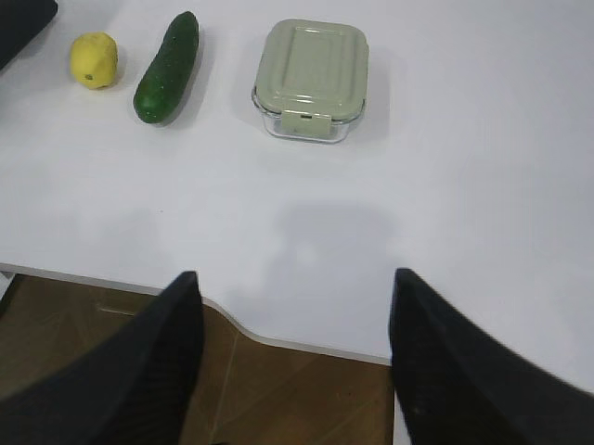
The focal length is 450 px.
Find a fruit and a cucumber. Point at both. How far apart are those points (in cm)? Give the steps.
Fruit: pixel (94, 51), depth ≈ 45.9 cm
Cucumber: pixel (161, 87), depth ≈ 43.1 cm
Offset in the image plane ≈ 8.7 cm
Depth offset = 45.9 - 43.1 = 2.8 cm
Total distance = sqrt(offset in the image plane^2 + depth offset^2) = sqrt(8.7^2 + 2.8^2) = 9.1 cm
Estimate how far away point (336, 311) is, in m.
0.360
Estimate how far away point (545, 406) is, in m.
0.064
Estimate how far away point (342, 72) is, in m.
0.437
